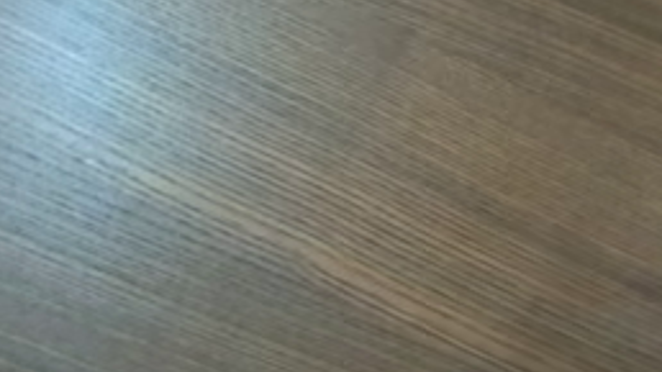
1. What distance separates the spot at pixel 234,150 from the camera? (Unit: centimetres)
Its depth is about 31.1 centimetres.
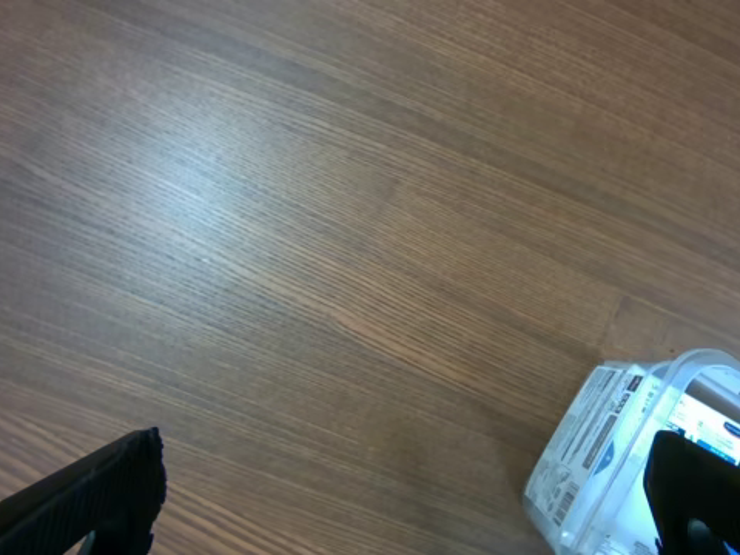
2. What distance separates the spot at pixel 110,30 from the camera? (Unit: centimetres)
Its depth is about 31.8 centimetres.
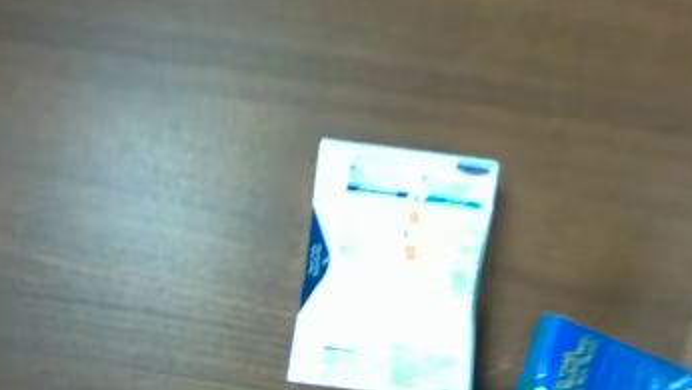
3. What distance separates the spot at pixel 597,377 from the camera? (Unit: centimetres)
Its depth is about 27.9 centimetres.
